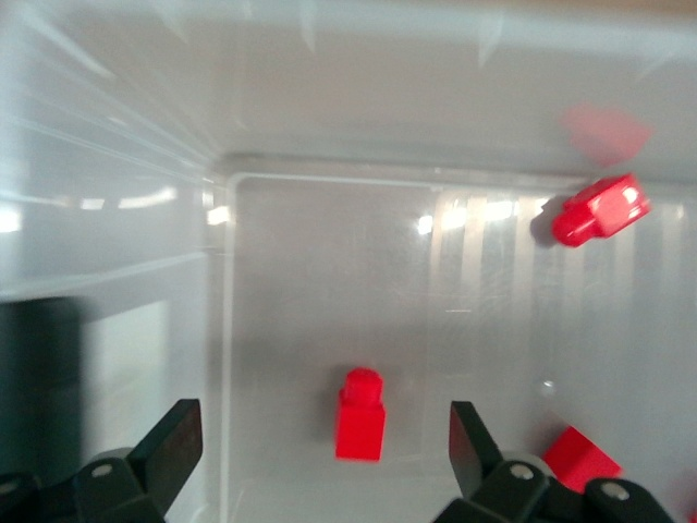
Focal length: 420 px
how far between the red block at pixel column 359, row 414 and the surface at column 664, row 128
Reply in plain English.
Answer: The distance of the red block at pixel column 359, row 414 from the surface at column 664, row 128 is about 23.3 cm.
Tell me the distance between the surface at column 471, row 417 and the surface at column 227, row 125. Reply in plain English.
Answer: From the surface at column 471, row 417 to the surface at column 227, row 125 it is 18.8 cm.
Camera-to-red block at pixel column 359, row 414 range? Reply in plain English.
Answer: In this image, the depth of the red block at pixel column 359, row 414 is roughly 27.3 cm.
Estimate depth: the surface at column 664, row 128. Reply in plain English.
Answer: The surface at column 664, row 128 has a depth from the camera of 20.9 cm.
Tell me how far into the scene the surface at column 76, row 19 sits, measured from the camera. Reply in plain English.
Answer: Looking through the camera, the surface at column 76, row 19 is about 13.1 cm away.
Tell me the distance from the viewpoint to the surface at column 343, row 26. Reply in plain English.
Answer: The surface at column 343, row 26 sits 13.3 cm from the camera.
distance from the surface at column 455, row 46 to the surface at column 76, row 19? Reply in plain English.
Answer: The real-world distance between the surface at column 455, row 46 and the surface at column 76, row 19 is approximately 12.2 cm.
